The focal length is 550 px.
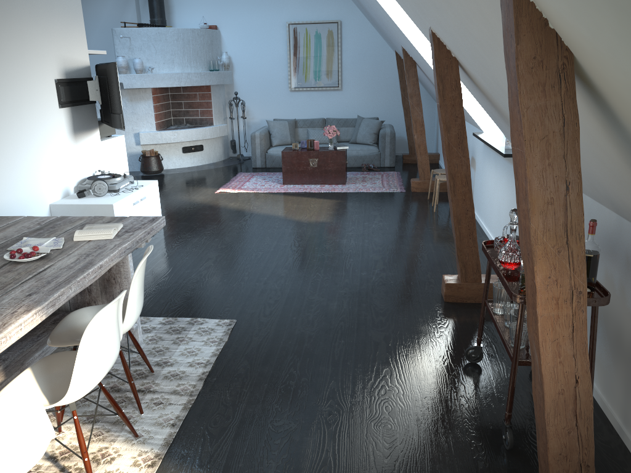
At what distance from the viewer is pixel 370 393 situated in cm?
287

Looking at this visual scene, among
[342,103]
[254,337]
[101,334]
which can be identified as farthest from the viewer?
[342,103]

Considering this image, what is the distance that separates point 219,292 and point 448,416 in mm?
2114

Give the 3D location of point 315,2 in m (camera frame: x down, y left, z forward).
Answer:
(-4.13, 0.01, 9.66)

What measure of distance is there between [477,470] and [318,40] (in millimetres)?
8773

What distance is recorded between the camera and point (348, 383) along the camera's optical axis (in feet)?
9.71

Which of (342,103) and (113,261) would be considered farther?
(342,103)

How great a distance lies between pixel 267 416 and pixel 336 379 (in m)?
0.48

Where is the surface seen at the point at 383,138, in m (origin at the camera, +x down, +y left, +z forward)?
(-1.61, -1.12, 8.98)

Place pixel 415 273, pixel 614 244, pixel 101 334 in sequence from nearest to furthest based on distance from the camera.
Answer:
1. pixel 101 334
2. pixel 614 244
3. pixel 415 273

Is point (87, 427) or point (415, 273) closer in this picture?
point (87, 427)

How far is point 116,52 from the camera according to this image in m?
8.90

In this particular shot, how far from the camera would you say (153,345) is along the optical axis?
3.41 metres

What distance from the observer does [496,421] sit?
8.58 feet

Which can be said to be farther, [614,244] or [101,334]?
[614,244]

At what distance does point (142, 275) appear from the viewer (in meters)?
2.68

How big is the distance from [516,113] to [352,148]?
7.67 m

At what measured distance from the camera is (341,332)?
3.53 metres

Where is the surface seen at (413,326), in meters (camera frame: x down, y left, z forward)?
(0.59, -0.64, 3.58)

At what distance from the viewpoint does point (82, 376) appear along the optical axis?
2.07 m

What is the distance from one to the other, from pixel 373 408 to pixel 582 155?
153 centimetres

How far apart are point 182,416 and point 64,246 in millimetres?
1064

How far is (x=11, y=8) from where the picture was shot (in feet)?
14.5
